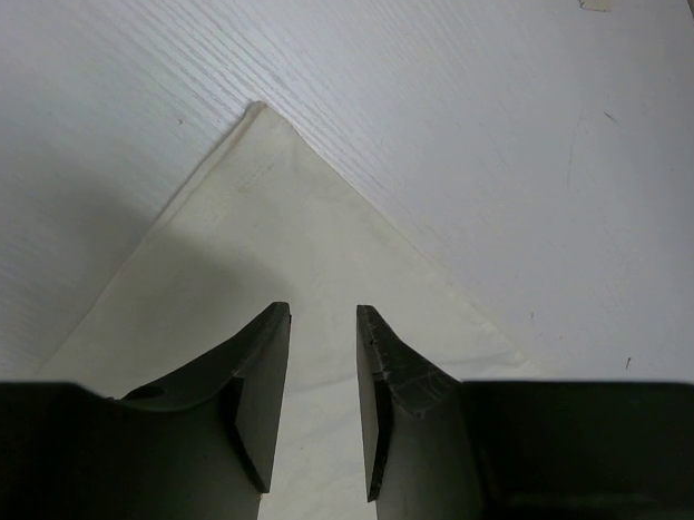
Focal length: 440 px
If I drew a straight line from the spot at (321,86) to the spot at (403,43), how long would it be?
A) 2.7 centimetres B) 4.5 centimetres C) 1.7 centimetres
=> B
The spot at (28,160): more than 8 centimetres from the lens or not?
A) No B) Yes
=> B
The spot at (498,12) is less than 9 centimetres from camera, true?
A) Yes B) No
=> B
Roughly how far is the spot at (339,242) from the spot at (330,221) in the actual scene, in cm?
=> 1.2 centimetres.
